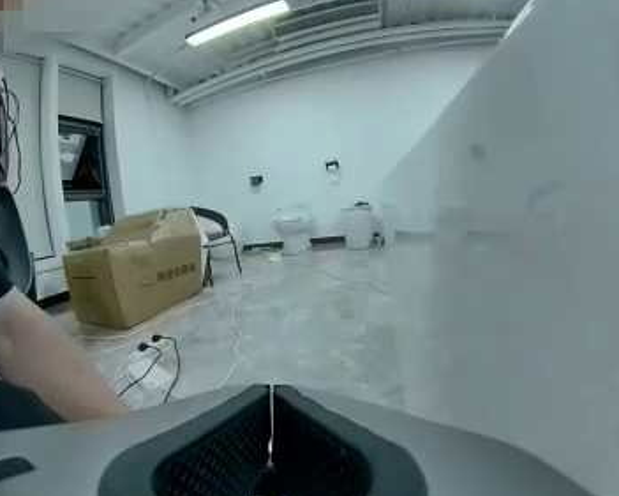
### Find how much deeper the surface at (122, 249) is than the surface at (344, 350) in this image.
0.34 m

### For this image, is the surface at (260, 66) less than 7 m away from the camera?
yes

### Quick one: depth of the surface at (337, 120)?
3.41 m

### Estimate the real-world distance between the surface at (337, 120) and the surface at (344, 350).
3.27 m

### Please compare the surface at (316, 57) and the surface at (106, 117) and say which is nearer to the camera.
the surface at (106, 117)

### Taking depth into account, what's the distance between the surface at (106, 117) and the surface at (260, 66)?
2.10 m

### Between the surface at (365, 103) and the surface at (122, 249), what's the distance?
3.33 m

